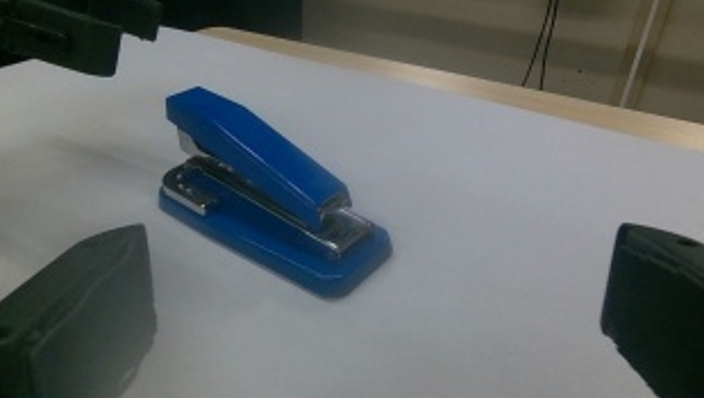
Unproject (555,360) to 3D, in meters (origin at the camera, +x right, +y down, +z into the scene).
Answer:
(0.077, 0.062, 0.189)

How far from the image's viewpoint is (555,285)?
0.735 ft

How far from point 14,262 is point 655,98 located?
58.99 inches

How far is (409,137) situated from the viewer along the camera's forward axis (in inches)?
13.71

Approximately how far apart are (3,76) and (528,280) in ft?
1.659

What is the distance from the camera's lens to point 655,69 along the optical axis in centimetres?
130.9

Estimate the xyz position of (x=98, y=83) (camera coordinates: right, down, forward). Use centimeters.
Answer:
(-23.3, -10.7, 44.7)

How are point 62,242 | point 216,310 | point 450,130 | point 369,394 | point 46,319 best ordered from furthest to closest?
point 450,130, point 62,242, point 216,310, point 369,394, point 46,319

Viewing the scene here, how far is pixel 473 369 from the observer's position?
185mm

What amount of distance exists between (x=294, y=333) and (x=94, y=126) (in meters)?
0.265

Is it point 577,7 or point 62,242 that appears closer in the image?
point 62,242

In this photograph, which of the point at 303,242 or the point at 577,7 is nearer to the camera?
the point at 303,242

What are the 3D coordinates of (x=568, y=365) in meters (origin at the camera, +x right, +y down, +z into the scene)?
(0.082, 0.063, 0.188)

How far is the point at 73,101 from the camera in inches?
16.08

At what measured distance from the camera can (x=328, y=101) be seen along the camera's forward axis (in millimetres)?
404

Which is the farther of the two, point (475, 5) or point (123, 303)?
point (475, 5)

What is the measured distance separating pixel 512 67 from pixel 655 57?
0.355m

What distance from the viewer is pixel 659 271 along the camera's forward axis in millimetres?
75

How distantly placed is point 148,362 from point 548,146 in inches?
10.90

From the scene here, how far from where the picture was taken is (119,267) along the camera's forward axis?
0.250 feet

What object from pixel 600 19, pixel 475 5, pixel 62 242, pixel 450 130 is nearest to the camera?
pixel 62 242

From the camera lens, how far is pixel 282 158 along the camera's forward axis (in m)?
0.231

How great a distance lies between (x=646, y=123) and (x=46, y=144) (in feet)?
1.526
